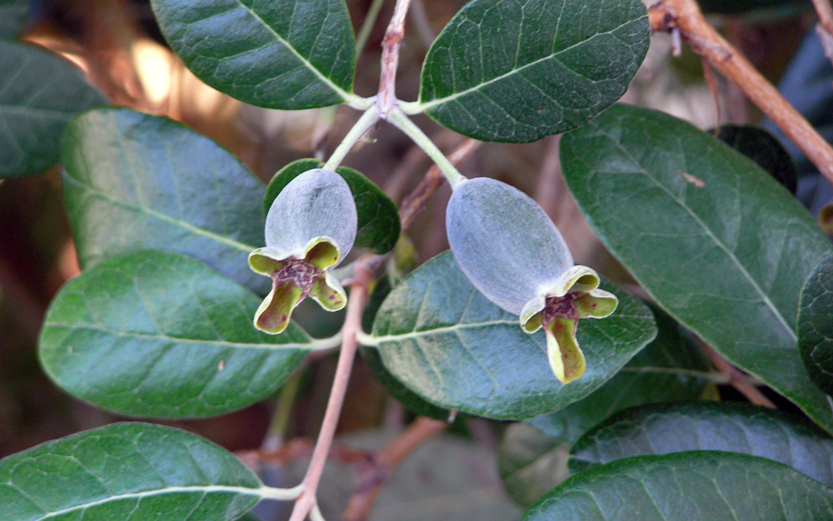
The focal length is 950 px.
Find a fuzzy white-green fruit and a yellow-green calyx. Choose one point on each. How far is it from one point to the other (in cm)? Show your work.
Fuzzy white-green fruit: pixel (526, 268), depth ≈ 16.4 cm
Yellow-green calyx: pixel (566, 317), depth ≈ 16.7 cm
Gap in the image plane ≈ 1.1 cm
Depth gap = 16.7 − 16.4 = 0.3 cm
Distance = √(gap in the image plane² + depth gap²) = √(1.1² + 0.3²) = 1.1 cm
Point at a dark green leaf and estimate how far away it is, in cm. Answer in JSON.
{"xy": [490, 347], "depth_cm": 18.7}
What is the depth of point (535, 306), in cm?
16.2
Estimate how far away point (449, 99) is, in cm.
18.4
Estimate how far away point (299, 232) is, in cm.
16.1
